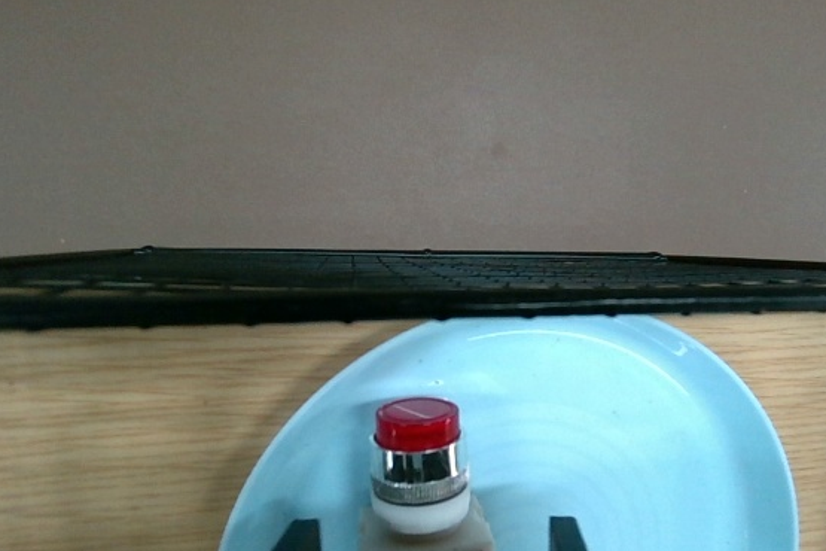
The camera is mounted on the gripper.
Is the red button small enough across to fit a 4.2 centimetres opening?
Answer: yes
